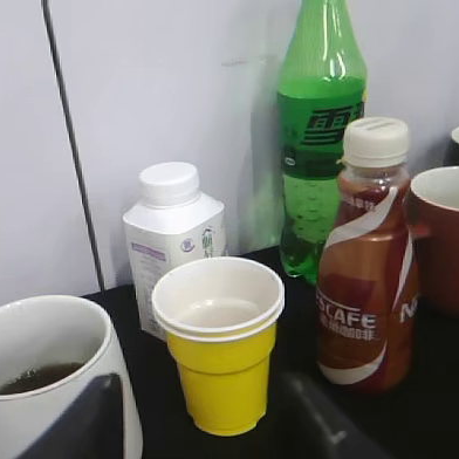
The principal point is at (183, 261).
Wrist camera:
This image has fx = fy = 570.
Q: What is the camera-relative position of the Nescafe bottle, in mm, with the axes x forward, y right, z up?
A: (307, 97, -13)
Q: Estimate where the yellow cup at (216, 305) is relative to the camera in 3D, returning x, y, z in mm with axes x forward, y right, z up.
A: (339, 19, -26)
